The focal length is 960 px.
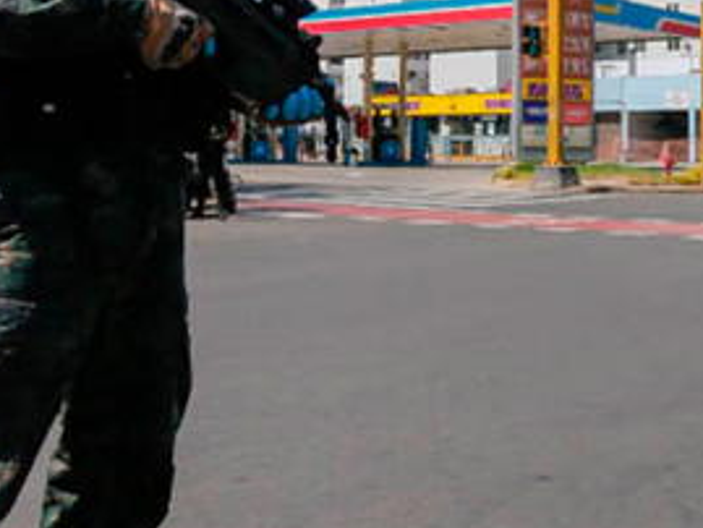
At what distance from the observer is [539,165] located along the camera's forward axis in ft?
71.9

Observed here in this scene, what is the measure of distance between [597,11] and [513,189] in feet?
45.5

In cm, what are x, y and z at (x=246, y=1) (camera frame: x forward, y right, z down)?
(189, -20, -51)

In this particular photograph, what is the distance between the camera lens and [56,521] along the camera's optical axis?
1.90 m

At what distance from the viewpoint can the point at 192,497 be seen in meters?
2.97

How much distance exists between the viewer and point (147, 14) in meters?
1.58

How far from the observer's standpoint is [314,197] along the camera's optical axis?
58.7ft

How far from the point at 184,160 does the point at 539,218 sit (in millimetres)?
12066

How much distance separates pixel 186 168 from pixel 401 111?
36622 mm

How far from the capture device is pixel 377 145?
3735 centimetres

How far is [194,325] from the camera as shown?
582 centimetres

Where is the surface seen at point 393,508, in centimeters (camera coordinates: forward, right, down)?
(279, 13, 68)

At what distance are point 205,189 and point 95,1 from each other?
0.66 meters

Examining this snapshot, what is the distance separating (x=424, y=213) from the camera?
582 inches

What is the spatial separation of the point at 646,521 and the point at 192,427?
5.79ft

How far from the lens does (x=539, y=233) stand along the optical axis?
1122cm

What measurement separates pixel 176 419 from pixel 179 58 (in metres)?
0.70

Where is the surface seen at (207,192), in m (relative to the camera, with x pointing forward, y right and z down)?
(2.18, -0.31, -0.16)
